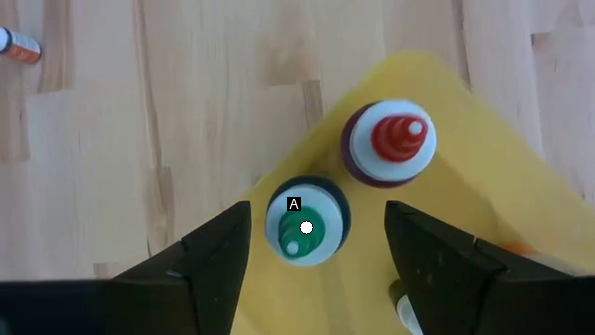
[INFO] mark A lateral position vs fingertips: left by 0.7 centimeters
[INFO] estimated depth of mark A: 9.7 centimeters
